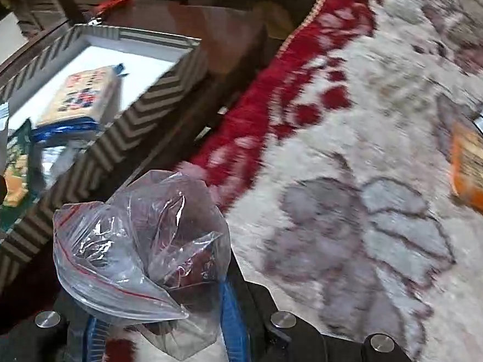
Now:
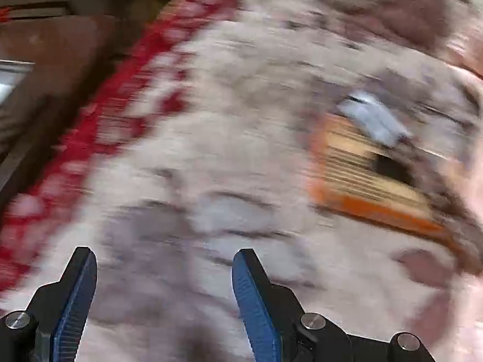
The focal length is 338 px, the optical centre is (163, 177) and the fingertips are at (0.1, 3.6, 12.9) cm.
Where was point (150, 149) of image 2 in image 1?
[319, 134]
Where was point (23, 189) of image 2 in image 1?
[186, 158]
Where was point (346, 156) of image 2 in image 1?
[478, 160]
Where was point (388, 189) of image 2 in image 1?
out of view
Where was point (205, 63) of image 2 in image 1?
[354, 69]
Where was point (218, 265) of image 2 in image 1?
[385, 236]
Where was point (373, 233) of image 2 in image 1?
out of view
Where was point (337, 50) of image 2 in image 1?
[456, 75]
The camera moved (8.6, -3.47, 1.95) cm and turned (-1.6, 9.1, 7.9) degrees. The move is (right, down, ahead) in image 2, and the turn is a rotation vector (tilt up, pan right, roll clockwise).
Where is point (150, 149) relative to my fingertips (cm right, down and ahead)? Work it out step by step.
Same point in image 1: (319, 134)
Lens distortion: too large to triangulate
Depth by eye: about 23.9 cm
Right of the camera = (x - centre x) * depth / focal length = (150 - 163) * 23.9 / 338 = -0.9 cm
Down from the camera = (y - centre y) * depth / focal length = (149 - 177) * 23.9 / 338 = -2.0 cm
Offset = (right, down, depth) - fingertips = (-0.9, -2.0, 23.9) - (0.1, 3.6, 12.9) = (-1.0, -5.6, 11.0) cm
Would the fingertips close on that exact spot? no
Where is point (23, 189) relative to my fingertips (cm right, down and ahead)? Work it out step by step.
Same point in image 1: (186, 158)
Lens distortion: too large to triangulate
Depth by eye: about 27.0 cm
Right of the camera: about -11.8 cm
Down from the camera: about 1.0 cm
Offset = (right, down, depth) - fingertips = (-11.8, 1.0, 27.0) - (0.1, 3.6, 12.9) = (-11.9, -2.6, 14.1) cm
Would the fingertips close on that exact spot? no
